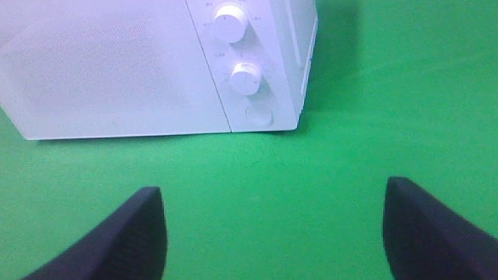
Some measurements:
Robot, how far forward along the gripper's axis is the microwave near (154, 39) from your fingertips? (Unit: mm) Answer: The microwave near (154, 39): 394 mm.
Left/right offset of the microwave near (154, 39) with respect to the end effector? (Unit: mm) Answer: Around 120 mm left.
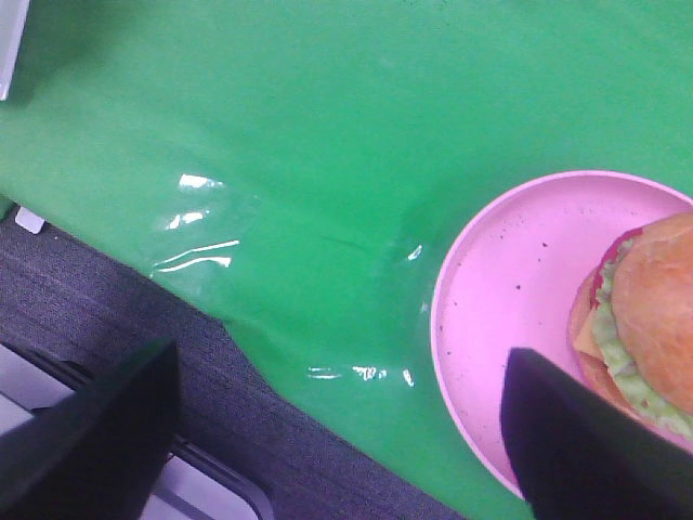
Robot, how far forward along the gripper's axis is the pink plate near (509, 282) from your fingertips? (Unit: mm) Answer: The pink plate: 216 mm.
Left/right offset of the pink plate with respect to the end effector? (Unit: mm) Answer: Around 110 mm right.
